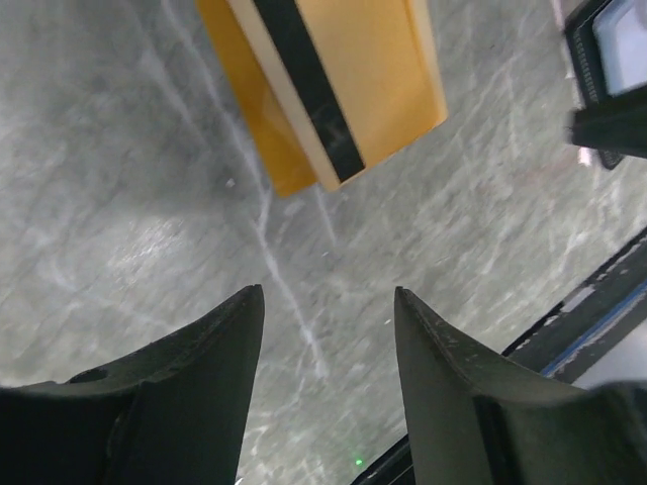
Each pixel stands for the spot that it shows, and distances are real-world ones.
Compute the norm of the vector from the spot at (639, 219) to the spot at (490, 74).
20.2 centimetres

Which is the more distant of the spot at (490, 74) and the spot at (561, 264)?
the spot at (561, 264)

What is the distance between the camera and the spot at (581, 334)?
35.4 centimetres

How far back from the lens is the spot at (167, 323)?
18.9 centimetres

From the viewpoint of this shot, is the spot at (95, 394) under 10 centimetres away? Reply YES or NO.
YES

How far away from the viewer does the spot at (552, 45) sit?
19.5 centimetres

distance the spot at (581, 334) and the spot at (552, 45)
25.8 centimetres

